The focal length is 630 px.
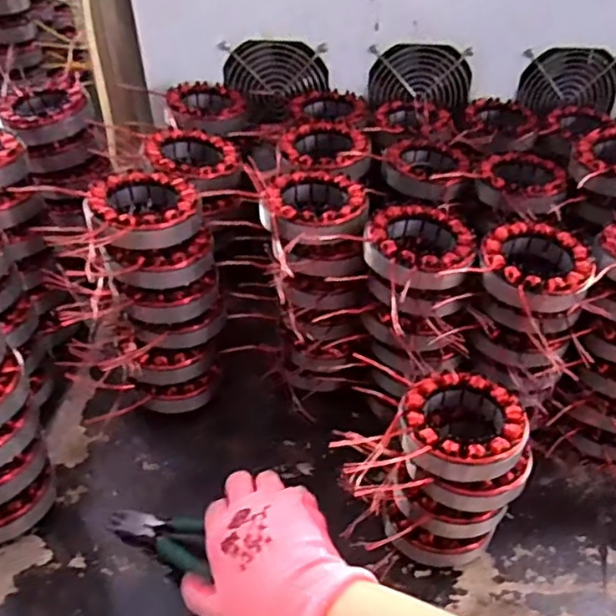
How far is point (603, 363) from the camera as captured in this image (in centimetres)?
51.2

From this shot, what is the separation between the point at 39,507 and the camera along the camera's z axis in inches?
19.08

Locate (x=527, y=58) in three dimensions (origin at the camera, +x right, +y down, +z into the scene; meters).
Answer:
(0.243, -0.269, 0.709)

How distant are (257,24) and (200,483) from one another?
1.570 ft

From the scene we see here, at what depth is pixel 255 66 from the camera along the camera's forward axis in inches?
28.54

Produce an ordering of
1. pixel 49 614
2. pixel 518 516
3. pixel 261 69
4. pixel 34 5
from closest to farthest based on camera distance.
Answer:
pixel 49 614 < pixel 518 516 < pixel 261 69 < pixel 34 5

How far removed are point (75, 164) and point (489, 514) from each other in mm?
520

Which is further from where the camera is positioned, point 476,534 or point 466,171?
point 466,171

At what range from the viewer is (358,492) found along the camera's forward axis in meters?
0.397

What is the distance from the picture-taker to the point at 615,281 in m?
0.483

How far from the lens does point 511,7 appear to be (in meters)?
0.682

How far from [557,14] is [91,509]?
66.4 cm

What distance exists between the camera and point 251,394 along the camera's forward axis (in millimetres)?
610

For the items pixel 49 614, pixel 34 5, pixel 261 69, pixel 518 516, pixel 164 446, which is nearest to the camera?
pixel 49 614

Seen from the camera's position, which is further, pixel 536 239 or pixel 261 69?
pixel 261 69

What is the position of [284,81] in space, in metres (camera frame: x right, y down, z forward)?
(-0.023, -0.245, 0.731)

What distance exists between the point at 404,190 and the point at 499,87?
214 mm

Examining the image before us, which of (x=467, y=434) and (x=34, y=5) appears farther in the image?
(x=34, y=5)

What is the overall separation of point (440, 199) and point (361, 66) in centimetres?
20.7

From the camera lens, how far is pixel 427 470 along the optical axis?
16.33 inches

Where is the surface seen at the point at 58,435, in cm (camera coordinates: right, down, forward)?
(-21.7, 11.3, 56.0)

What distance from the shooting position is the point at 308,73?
72.4 centimetres

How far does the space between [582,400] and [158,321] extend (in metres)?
0.362
